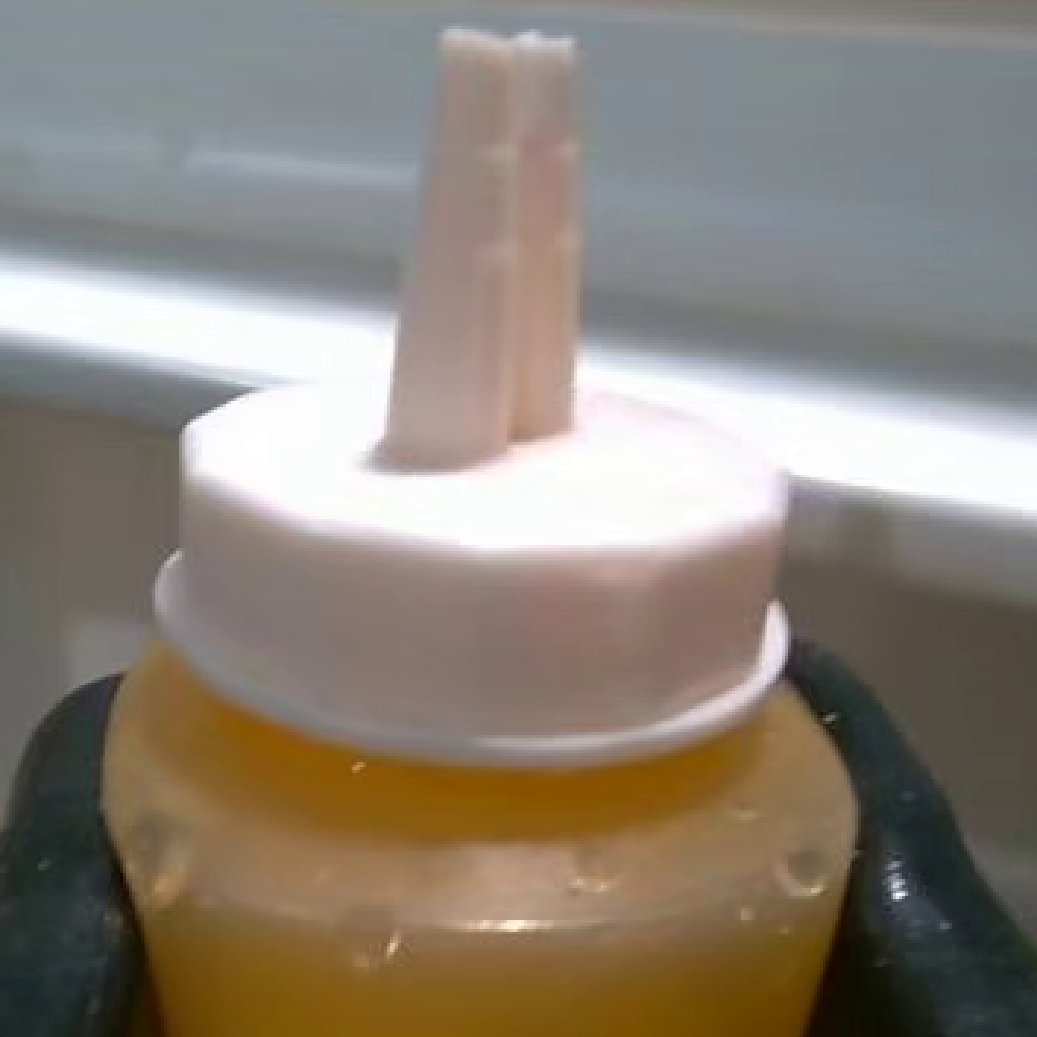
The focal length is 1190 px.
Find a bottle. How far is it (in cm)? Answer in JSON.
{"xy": [478, 815], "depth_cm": 5.7}
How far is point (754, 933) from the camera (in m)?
0.059
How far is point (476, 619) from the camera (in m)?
0.055
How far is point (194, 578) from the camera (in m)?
0.063
